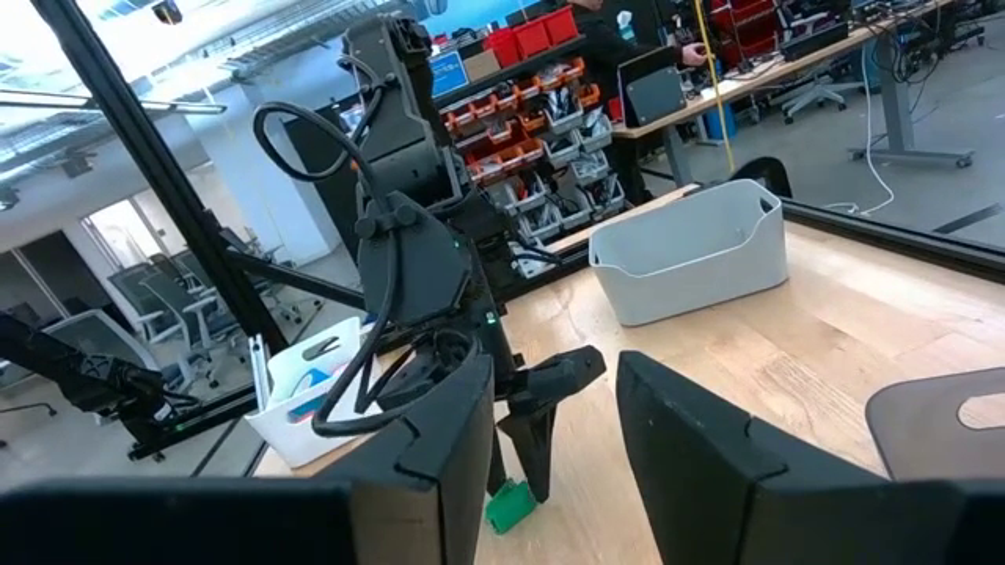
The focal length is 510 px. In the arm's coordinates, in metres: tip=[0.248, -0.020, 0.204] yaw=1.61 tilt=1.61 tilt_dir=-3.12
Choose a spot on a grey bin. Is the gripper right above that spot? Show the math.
Grey bin: at (727, 253)
Going straight down, the gripper lands: below the picture
Offset right in the picture ≈ 0.161 m
Offset up in the picture ≈ 0.379 m
Picture right, in the arm's axes = (cos(yaw), sin(yaw)) = (cos(1.61), sin(1.61)) = (-0.039, 0.999)
Picture up, in the arm's axes = (-sin(yaw), cos(yaw)) = (-0.999, -0.039)
Move = offset right · picture right + offset up · picture up = 0.161 · (-0.039, 0.999) + 0.379 · (-0.999, -0.039) = (-0.385, 0.146) m
Target = tip + move = (0.248, -0.020) + (-0.385, 0.146) = (-0.137, 0.126) m
Distance to move = √((-0.385)² + 0.146²) = 0.412 m
Lined up (within 0.02 m)? 0.412 ≥ 0.02, so no
